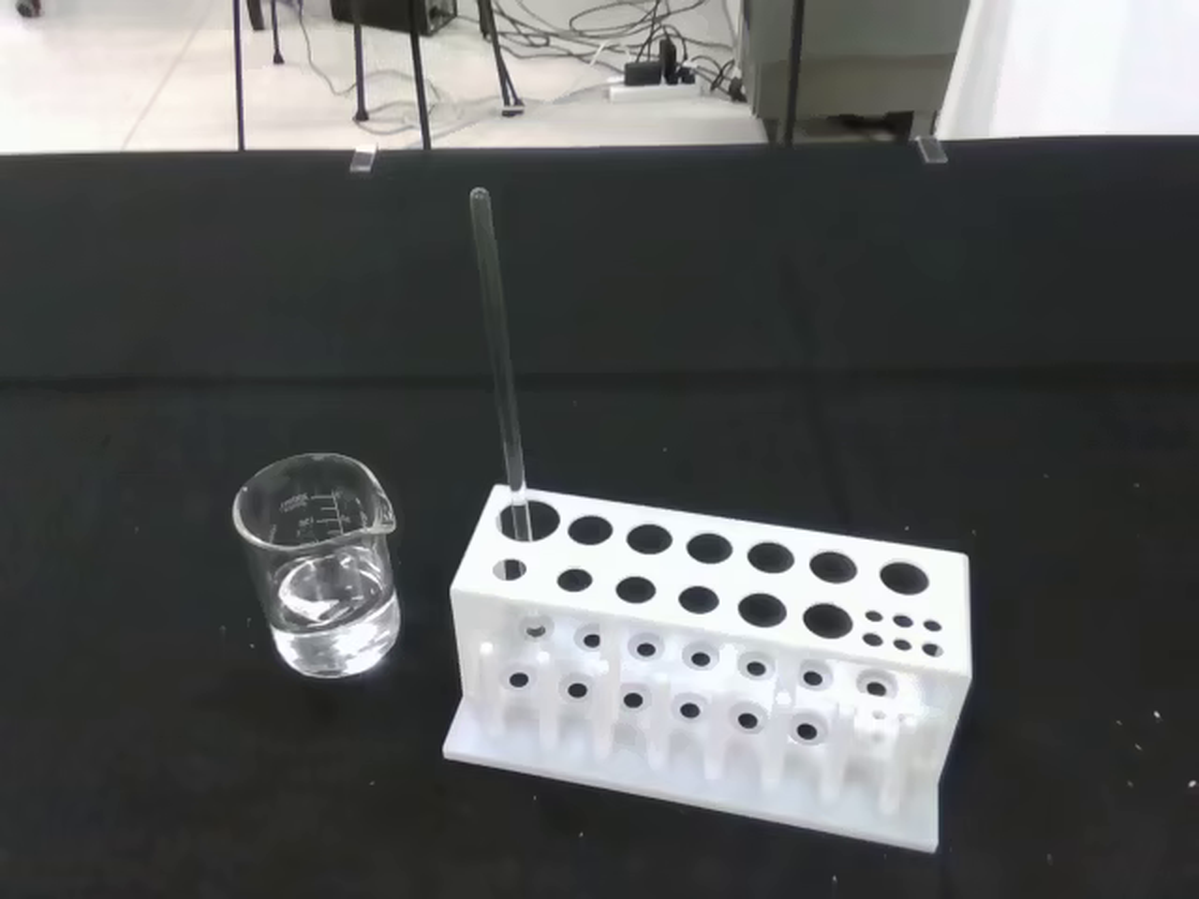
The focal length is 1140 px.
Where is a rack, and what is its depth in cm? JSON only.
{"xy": [722, 656], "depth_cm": 50.0}
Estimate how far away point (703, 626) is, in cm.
49.2
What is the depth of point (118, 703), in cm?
57.5
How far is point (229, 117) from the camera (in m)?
2.721
